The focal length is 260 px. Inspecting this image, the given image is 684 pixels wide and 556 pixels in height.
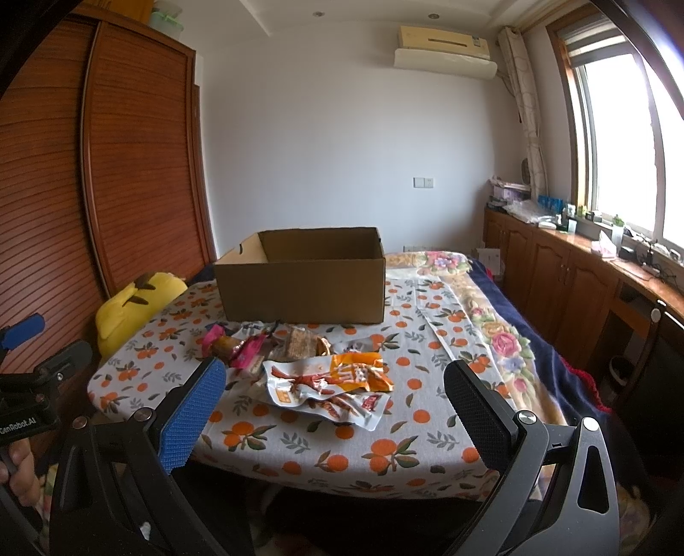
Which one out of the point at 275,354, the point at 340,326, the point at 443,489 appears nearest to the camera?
the point at 443,489

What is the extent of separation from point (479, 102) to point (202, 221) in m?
2.357

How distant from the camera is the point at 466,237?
2.152m

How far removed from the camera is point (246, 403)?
30.4 centimetres

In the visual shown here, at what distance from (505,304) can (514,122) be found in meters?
1.917

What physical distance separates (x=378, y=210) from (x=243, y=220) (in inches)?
48.10

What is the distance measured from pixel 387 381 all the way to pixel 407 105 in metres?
2.203

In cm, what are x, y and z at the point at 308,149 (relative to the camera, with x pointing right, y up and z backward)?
(-22.0, 110.7, -199.5)

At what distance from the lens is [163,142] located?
91.1 cm

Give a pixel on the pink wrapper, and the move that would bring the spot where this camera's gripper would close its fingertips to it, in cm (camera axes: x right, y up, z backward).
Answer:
[233, 344], offset (-15.4, -5.7, -24.4)

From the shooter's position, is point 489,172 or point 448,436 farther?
point 489,172

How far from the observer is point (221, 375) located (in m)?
0.104

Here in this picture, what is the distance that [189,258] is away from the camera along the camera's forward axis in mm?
1210

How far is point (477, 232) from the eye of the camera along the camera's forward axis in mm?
2121

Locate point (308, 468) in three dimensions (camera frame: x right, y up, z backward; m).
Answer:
(-0.027, -0.191, -0.222)

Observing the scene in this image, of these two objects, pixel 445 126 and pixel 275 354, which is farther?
pixel 445 126

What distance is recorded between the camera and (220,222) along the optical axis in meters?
2.315

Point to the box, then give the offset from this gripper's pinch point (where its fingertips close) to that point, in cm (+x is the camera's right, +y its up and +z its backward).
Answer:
(299, 285), offset (-5.9, 3.3, -30.9)

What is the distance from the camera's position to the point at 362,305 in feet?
1.471
